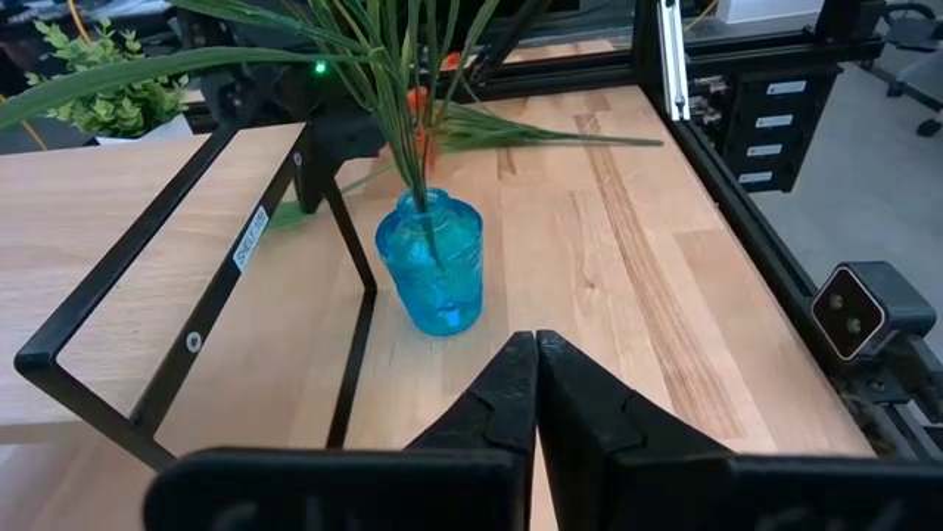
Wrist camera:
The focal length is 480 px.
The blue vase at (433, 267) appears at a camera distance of 30.0 cm.
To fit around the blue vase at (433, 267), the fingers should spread 6.4 cm.
